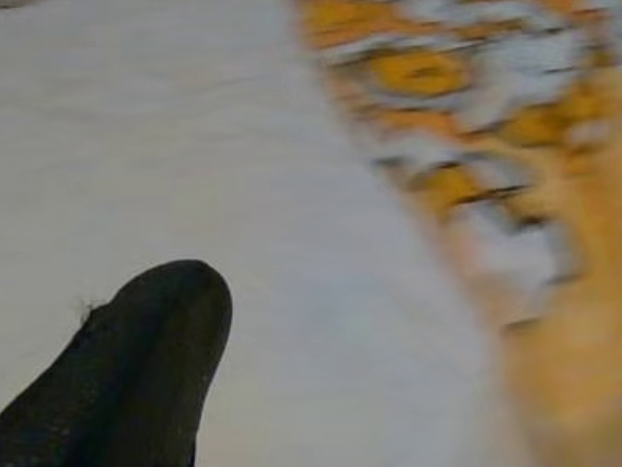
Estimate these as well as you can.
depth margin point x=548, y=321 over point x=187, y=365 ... 0.236 meters
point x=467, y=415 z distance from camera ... 0.330 meters
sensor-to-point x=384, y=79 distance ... 0.630 meters
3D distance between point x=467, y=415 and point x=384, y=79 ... 0.388 meters
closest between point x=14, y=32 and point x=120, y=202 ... point x=120, y=202
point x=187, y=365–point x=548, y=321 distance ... 0.275 meters
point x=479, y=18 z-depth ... 0.735 meters
